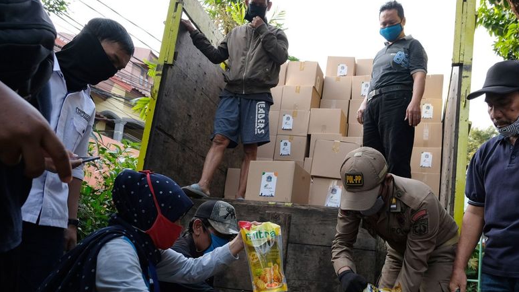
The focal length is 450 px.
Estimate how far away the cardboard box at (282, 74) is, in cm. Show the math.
Edges: (286, 62), (282, 85)
Real size ≈ 28.7 cm
Size in pixels = √((286 - 282)² + (85 - 62)²) = 23 px
Distance = focal length · real size / size in pixels = 450 · 28.7 / 23 = 561.5 cm
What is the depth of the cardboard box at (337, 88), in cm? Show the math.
Edges: (322, 88), (351, 88)
Real size ≈ 35.5 cm
Size in pixels = 351 - 322 = 29 px
Distance = focal length · real size / size in pixels = 450 · 35.5 / 29 = 550.9 cm
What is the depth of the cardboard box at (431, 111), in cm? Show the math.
Edges: (432, 98), (432, 121)
Real size ≈ 25.3 cm
Size in pixels = 121 - 98 = 23 px
Distance = focal length · real size / size in pixels = 450 · 25.3 / 23 = 495.0 cm
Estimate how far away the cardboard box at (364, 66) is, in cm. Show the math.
Edges: (355, 66), (372, 66)
Real size ≈ 21.3 cm
Size in pixels = 372 - 355 = 17 px
Distance = focal length · real size / size in pixels = 450 · 21.3 / 17 = 563.8 cm
